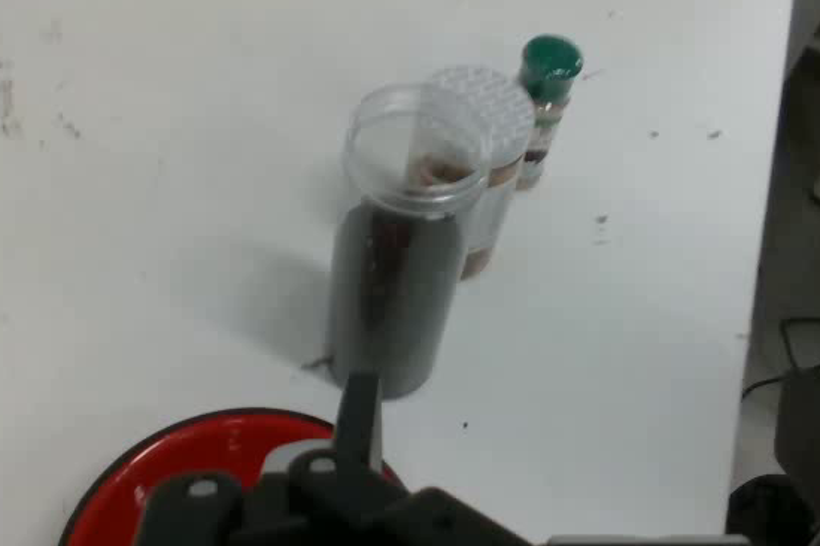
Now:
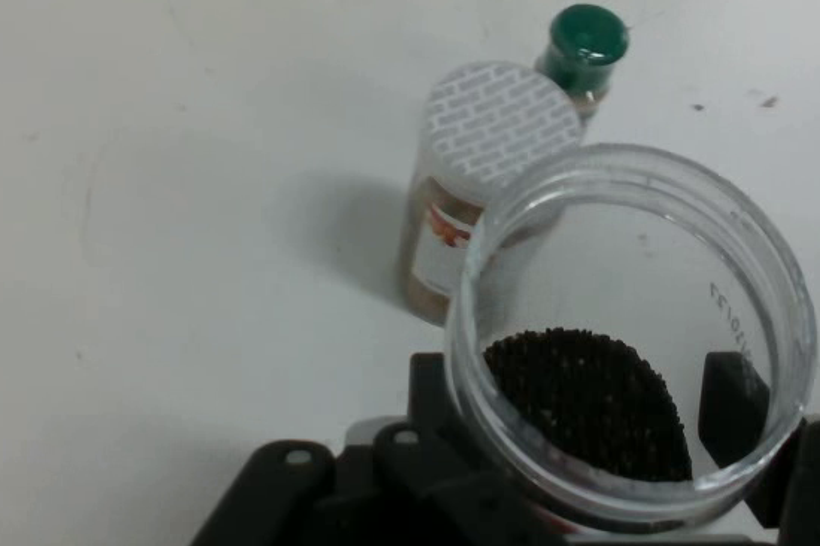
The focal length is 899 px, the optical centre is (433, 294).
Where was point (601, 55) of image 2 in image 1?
[560, 72]
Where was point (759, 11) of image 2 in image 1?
[713, 65]
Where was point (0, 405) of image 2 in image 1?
[82, 309]
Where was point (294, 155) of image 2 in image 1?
[322, 148]
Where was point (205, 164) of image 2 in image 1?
[251, 150]
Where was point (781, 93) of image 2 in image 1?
[724, 129]
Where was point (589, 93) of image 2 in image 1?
[550, 102]
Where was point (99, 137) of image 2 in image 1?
[171, 125]
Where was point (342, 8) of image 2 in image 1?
[369, 43]
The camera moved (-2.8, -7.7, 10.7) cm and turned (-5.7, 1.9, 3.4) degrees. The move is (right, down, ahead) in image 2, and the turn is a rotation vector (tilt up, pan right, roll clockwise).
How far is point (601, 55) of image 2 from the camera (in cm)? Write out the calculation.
In image 1: (560, 72)
Lens distortion: small
With the camera's turn undone = (560, 72) rotated by (5.7, -1.9, -3.4) degrees = (517, -31)
Disparity in y = -31 - 55 = -86 px
Pixels from centre = -31 - 294 = -325 px
Depth = (focal length · move down - pixels from centre · move ahead) / disparity = (899 · (-7.7) - (-325) · 10.7) / (-86) = (-6922.3 - (-3477.5)) / (-86) = -3444.8 / (-86) = 40.1 cm
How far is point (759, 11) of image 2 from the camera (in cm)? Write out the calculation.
In image 1: (713, 65)
Lens distortion: small
With the camera's turn undone = (713, 65) rotated by (5.7, -1.9, -3.4) degrees = (672, -46)
Disparity in x = 672 - 759 = -87 px
Pixels from centre = 672 - 433 = 239 px
Depth = (focal length · move right - pixels from centre · move ahead) / disparity = (899 · (-2.8) - 239 · 10.7) / (-87) = (-2517.2 - 2557.3) / (-87) = -5074.5 / (-87) = 58.3 cm
